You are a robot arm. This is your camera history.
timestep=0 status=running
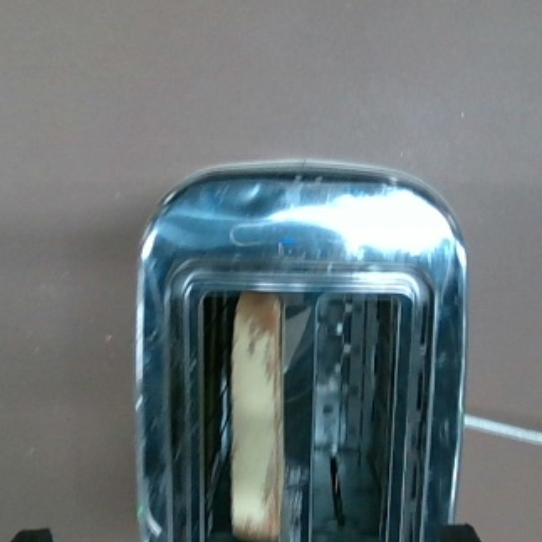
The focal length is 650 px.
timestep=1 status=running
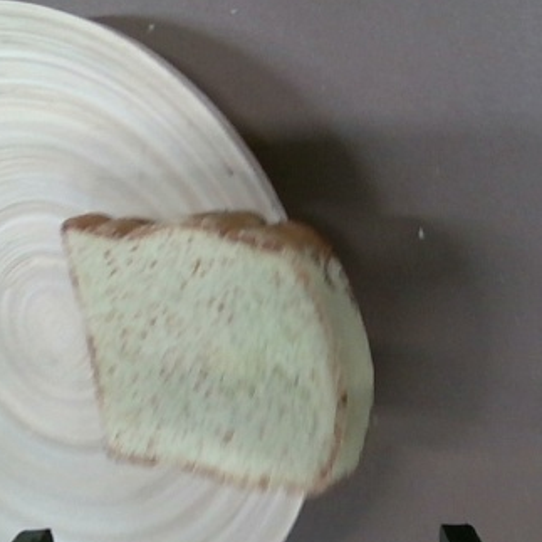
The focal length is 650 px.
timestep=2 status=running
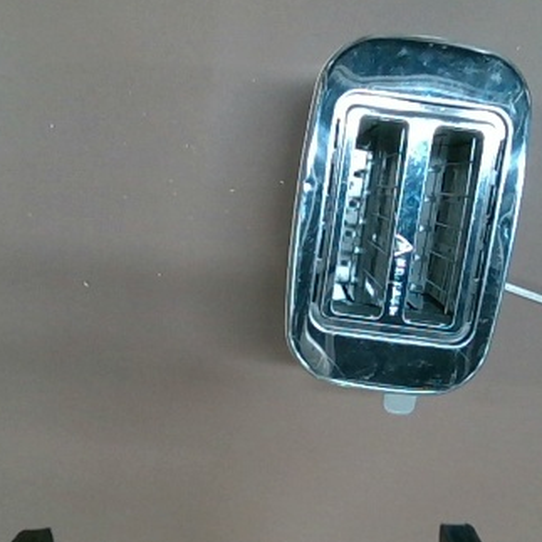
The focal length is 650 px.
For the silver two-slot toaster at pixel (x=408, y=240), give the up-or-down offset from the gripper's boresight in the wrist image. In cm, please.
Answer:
6.8 cm up.
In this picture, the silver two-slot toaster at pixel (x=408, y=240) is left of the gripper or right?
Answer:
Right.
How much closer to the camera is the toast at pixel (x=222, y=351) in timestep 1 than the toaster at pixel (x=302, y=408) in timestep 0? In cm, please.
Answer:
5.1 cm.
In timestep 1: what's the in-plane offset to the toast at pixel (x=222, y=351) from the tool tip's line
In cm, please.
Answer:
1.5 cm to the left; 2.9 cm up.
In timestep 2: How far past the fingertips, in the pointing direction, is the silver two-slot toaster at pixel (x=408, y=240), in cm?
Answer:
30.0 cm.
